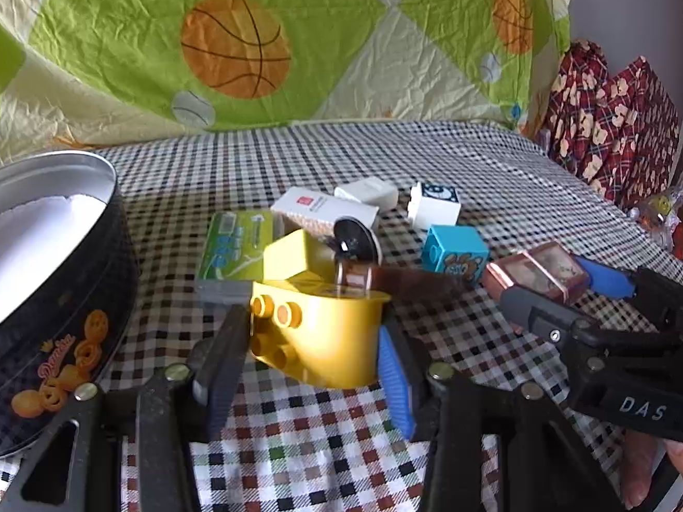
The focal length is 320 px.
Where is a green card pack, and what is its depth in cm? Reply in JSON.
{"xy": [235, 252], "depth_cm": 18.9}
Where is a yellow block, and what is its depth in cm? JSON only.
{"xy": [289, 258], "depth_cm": 14.7}
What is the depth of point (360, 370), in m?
0.096
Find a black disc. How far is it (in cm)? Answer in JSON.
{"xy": [354, 237], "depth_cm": 18.8}
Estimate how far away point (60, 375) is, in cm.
10.4
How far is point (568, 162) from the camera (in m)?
0.570
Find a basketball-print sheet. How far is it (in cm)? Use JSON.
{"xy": [235, 48], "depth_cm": 37.0}
